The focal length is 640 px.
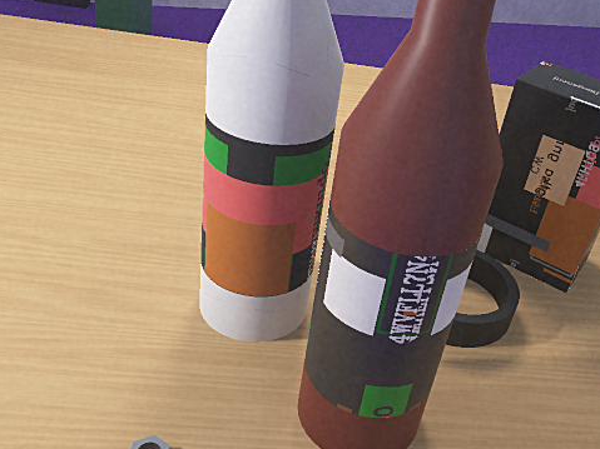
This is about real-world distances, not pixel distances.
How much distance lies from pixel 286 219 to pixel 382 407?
0.12 meters

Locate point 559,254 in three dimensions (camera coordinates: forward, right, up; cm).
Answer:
(50.1, 20.9, -2.4)

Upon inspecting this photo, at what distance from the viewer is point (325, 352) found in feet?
1.11

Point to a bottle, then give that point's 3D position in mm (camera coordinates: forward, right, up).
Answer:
(408,205), at (267, 46, 8)

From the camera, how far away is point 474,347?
45.1 cm

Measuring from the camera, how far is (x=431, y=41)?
0.25 m

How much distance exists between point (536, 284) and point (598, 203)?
90mm

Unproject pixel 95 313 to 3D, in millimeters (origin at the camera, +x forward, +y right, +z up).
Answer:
(445, -135, -59)

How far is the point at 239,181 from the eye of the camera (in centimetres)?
36.7

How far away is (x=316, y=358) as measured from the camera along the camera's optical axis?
348mm

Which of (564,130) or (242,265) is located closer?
(242,265)

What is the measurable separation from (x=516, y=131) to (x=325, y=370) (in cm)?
25.5

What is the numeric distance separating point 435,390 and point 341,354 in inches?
4.65

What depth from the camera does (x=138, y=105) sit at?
701 millimetres

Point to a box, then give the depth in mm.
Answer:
[560,169], 471 mm

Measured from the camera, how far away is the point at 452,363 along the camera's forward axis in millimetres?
437

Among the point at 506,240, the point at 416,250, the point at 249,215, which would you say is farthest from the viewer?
the point at 506,240

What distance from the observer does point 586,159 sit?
17.93 inches
